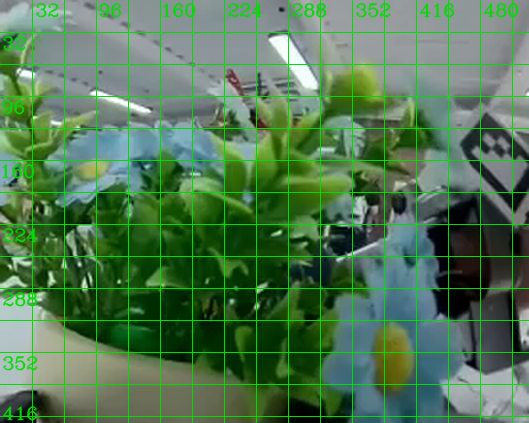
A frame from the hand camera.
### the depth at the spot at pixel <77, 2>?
Roughly 7.5 ft.

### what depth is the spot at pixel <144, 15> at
Roughly 9.0 ft.

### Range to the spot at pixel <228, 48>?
Roughly 11.7 ft.

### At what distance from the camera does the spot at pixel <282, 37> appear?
Roughly 8.8 ft.

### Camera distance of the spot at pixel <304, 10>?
Roughly 8.1 ft.

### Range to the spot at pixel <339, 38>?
Roughly 10.5 ft.

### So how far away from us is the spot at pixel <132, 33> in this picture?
Roughly 9.8 ft.

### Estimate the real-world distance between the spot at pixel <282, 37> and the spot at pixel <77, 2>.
Roughly 6.9 ft.

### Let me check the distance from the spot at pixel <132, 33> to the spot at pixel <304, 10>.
Roughly 6.5 ft.

